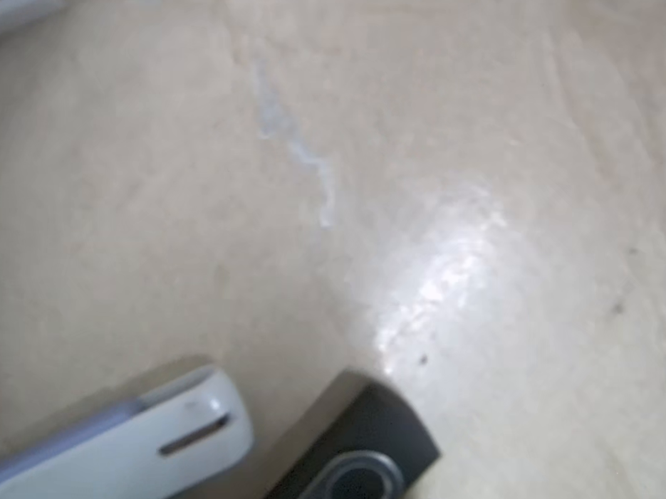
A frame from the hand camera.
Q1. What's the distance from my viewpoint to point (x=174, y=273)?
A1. 0.080 meters

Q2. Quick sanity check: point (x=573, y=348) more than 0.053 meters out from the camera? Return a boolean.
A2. True

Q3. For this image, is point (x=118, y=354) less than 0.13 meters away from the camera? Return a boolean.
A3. True

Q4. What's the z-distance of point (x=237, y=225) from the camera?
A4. 0.081 meters

